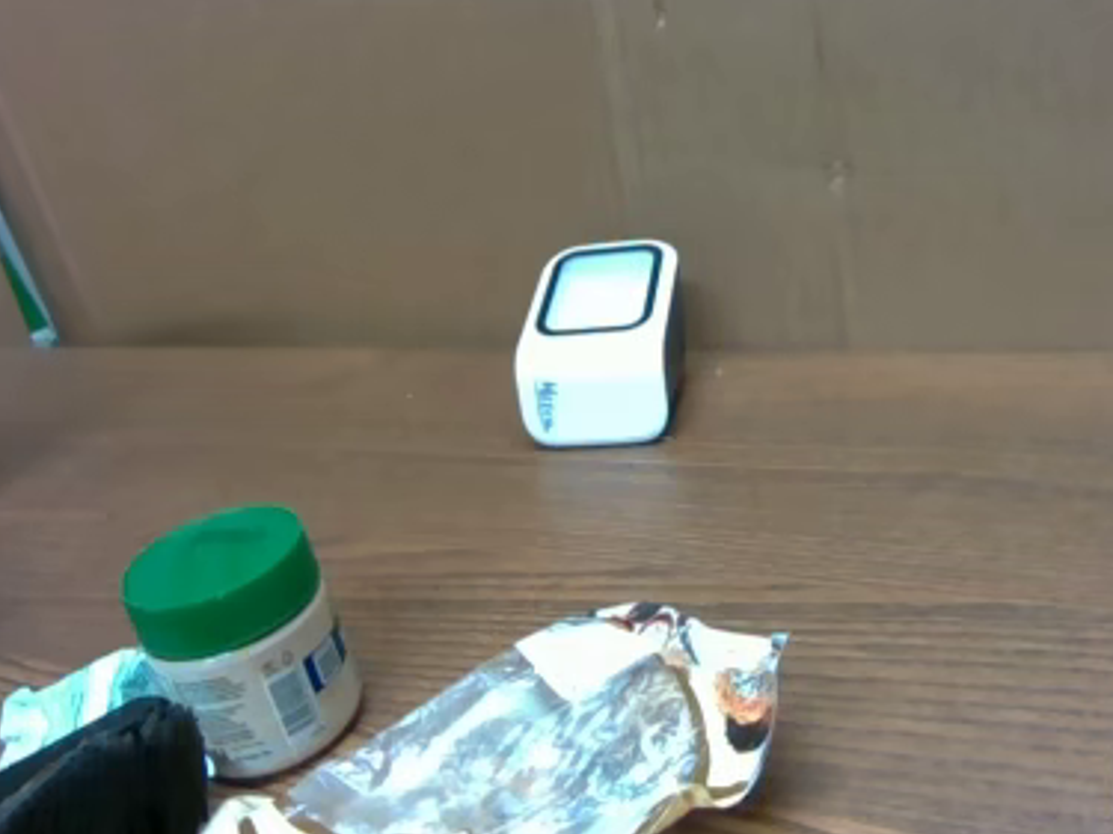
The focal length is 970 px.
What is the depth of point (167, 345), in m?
0.935
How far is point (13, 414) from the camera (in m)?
0.779
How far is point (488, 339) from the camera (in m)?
0.769
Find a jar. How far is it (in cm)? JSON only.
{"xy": [224, 595], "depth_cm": 32.7}
